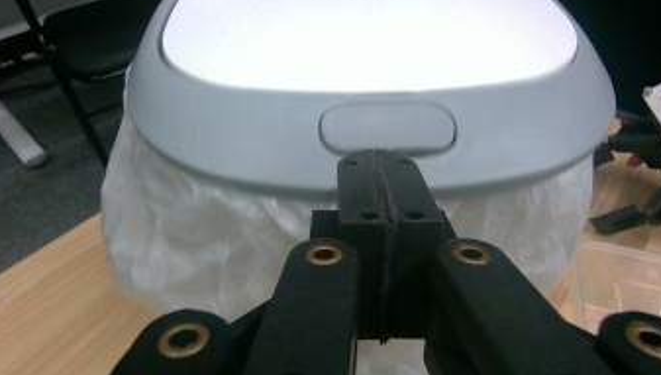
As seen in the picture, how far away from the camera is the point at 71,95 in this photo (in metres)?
1.003

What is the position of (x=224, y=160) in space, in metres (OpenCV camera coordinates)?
(-0.031, -0.008, 0.126)

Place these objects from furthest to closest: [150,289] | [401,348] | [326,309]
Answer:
1. [401,348]
2. [150,289]
3. [326,309]

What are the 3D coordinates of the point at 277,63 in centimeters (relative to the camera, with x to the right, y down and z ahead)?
(-1.9, -4.3, 14.8)

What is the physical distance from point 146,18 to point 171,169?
45.29 inches

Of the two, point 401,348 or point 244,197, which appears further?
point 401,348

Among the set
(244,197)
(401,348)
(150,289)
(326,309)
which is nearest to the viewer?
(326,309)

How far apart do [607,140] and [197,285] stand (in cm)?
46.1

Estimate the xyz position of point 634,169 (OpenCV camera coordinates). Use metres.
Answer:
(0.335, -0.020, 0.463)

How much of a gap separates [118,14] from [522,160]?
4.122 feet

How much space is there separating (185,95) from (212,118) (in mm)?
16

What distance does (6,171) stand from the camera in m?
1.318

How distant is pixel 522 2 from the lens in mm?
179

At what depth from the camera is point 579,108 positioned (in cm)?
13.9

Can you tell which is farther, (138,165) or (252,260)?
(138,165)

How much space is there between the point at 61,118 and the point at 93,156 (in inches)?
10.64

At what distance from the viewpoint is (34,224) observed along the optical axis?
117.6 cm

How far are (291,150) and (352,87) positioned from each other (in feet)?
0.104

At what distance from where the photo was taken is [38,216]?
1.193 meters

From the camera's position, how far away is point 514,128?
0.430ft

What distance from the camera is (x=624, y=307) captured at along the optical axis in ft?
1.164

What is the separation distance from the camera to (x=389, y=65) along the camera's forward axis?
14.7 centimetres
